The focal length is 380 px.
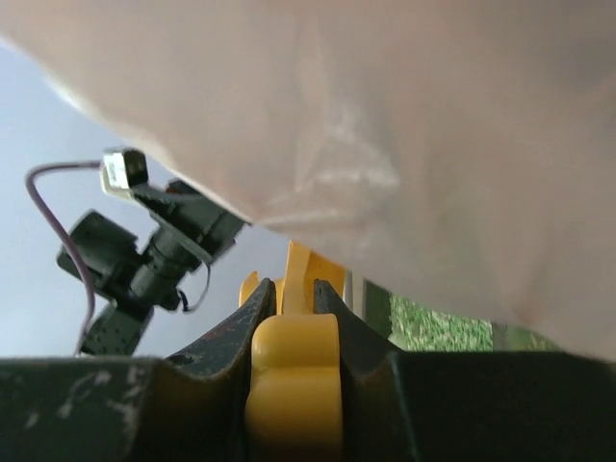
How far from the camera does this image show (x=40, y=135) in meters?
0.75

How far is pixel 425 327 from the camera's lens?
1.041 ft

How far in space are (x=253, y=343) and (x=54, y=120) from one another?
875mm

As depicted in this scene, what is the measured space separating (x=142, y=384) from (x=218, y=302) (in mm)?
821

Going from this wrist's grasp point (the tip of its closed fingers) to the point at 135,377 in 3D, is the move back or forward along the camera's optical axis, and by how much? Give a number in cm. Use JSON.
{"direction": "back", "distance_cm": 11.6}

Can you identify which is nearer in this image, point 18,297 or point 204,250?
point 204,250

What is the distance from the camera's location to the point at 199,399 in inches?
1.26

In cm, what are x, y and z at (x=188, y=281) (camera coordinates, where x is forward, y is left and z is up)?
(80.9, 25.7, -10.2)

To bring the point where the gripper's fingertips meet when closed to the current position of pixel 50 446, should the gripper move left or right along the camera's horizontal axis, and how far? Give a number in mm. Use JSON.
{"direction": "left", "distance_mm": 17}

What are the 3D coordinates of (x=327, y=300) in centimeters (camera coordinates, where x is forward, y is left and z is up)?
(11.7, -0.6, -2.1)

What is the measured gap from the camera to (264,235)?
0.84 meters

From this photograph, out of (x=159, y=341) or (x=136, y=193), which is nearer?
(x=136, y=193)

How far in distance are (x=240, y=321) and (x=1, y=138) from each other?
2.917 feet

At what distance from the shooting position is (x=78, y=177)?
762mm

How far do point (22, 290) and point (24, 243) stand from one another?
0.09 m

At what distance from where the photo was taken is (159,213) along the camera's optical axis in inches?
14.03

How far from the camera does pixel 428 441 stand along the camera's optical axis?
1.19 inches

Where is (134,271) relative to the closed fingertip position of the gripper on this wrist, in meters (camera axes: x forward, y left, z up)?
(0.275, 0.192, -0.022)

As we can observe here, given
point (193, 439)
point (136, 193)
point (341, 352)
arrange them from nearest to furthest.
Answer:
point (193, 439) → point (341, 352) → point (136, 193)

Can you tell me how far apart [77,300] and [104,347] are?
15.23 inches

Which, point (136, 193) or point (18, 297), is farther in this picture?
point (18, 297)

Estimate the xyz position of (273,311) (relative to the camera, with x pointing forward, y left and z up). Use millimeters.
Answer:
(105, 10, -22)

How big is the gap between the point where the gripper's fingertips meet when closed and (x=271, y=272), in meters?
0.70

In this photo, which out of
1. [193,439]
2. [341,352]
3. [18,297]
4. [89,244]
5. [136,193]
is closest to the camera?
[193,439]

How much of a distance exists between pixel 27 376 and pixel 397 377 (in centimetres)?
3.3

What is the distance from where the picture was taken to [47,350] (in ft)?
2.39

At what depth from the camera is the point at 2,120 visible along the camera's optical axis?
2.411ft
